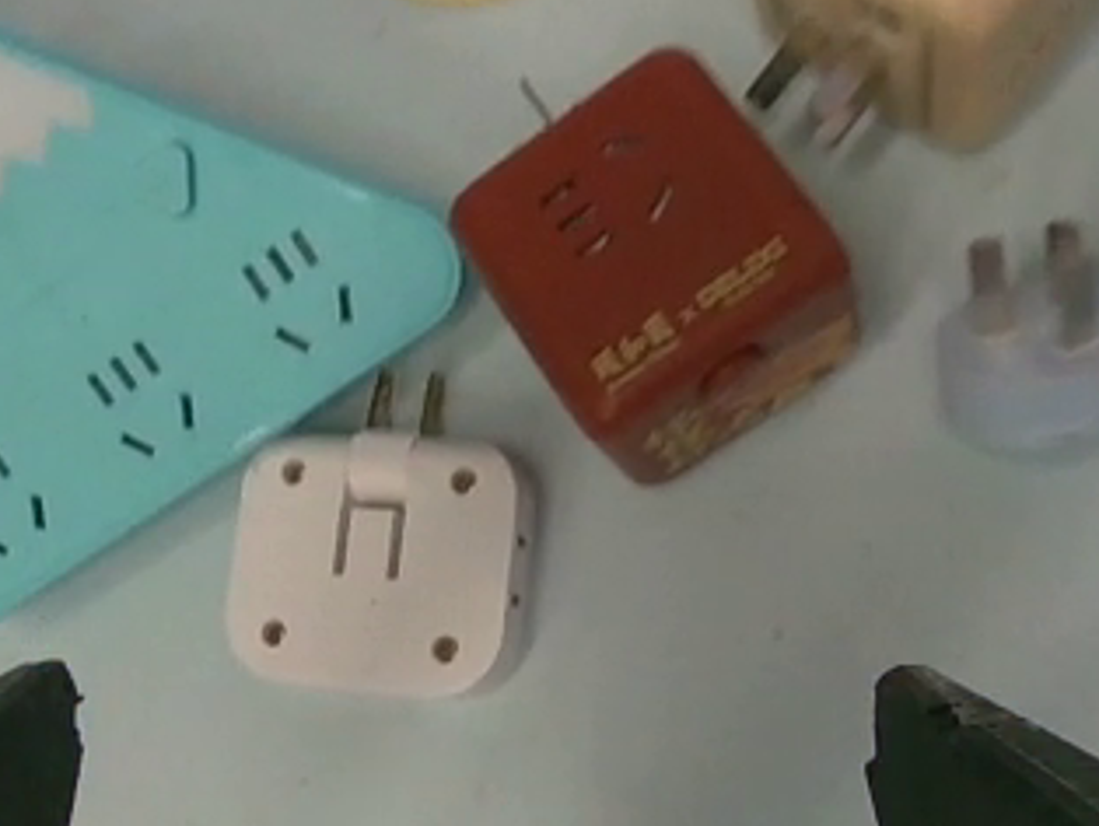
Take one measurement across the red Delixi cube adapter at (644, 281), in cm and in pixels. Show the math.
True size ~ 5.4 cm
Endpoints: (537, 358), (788, 179)
Size in pixels = sqrt((788 - 537)**2 + (358 - 179)**2) = 308 px
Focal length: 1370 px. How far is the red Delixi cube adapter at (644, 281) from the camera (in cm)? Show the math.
Distance = focal length * true size / size in pixels = 1370 * 5.4 / 308 = 24.0 cm
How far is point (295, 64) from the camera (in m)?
0.34
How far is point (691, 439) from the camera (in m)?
0.27
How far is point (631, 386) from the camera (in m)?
0.24
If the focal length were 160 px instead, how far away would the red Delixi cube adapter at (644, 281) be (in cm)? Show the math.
Distance = focal length * true size / size in pixels = 160 * 5.4 / 308 = 2.8 cm
